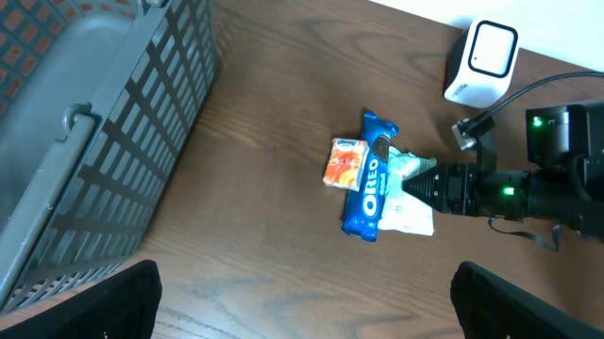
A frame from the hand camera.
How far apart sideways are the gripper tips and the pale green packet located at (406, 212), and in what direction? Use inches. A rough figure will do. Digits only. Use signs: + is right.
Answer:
6
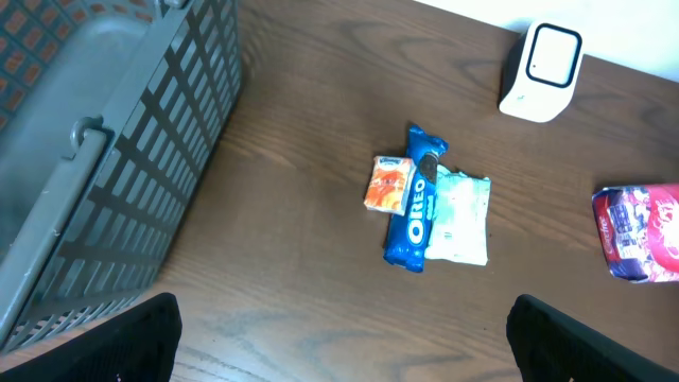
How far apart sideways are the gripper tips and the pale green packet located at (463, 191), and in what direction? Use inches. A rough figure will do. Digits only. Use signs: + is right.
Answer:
6
